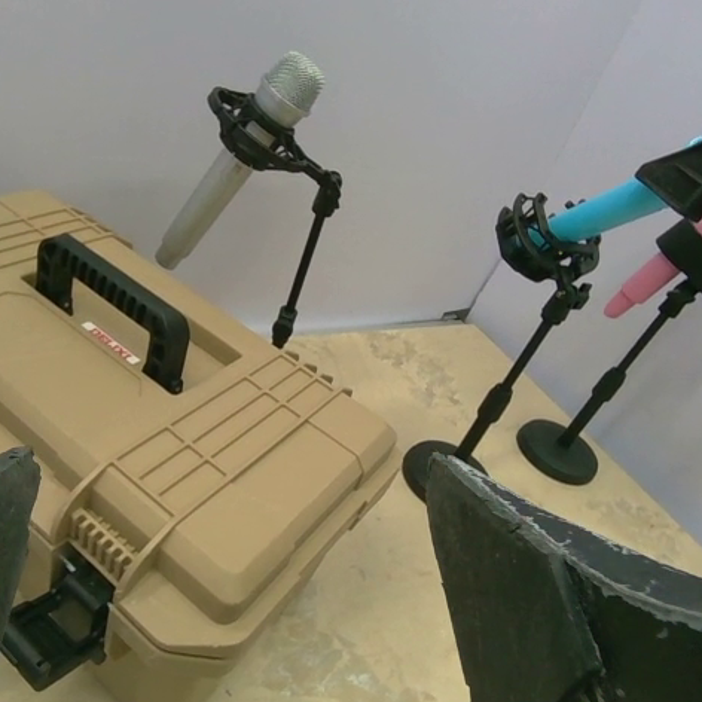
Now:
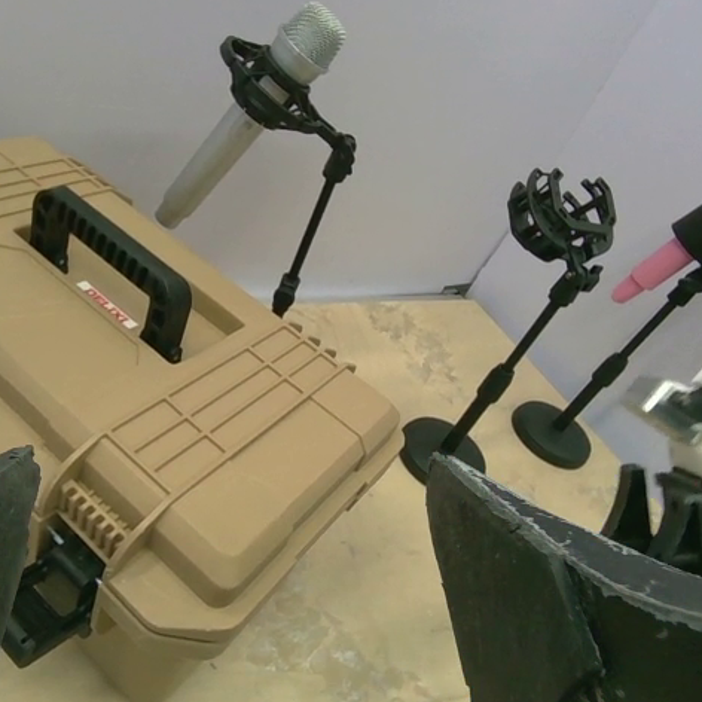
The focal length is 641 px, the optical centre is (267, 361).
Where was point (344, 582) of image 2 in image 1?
[355, 605]
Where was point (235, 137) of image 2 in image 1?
[226, 180]
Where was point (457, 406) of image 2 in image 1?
[460, 428]
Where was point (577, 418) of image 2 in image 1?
[582, 434]
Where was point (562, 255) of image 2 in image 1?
[552, 274]
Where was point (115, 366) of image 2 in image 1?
[119, 399]
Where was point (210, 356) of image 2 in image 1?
[209, 385]
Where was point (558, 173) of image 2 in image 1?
[542, 197]
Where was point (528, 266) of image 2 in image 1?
[523, 289]
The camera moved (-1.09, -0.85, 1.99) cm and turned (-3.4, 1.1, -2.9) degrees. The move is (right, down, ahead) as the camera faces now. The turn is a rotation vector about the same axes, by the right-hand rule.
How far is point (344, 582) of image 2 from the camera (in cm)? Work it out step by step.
In image 1: (355, 605)
Lens distortion: small
With the camera's turn undone = (355, 605) rotated by (3.4, -1.1, 2.9) degrees = (330, 566)
Disparity in y = 566 - 582 = -16 px
Pixels from centre = 566 - 361 = 205 px
Depth = (focal length * move down - pixels from centre * move ahead) / disparity = (641 * (-0.85) - 205 * 1.99) / (-16) = (-544.85 - 407.95) / (-16) = -952.8 / (-16) = 59.5 cm
